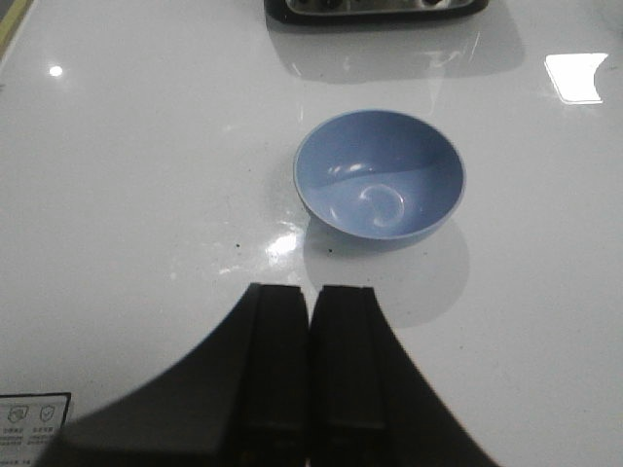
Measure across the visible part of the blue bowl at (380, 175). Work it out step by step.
Actual size ~ 13.2 cm
Opposite edges: (294, 171), (463, 178)
Apparent size = sqrt((463 - 294)**2 + (178 - 171)**2) = 169 px
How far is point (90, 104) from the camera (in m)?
0.51
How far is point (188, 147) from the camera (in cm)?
46.8
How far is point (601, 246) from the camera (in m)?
0.39
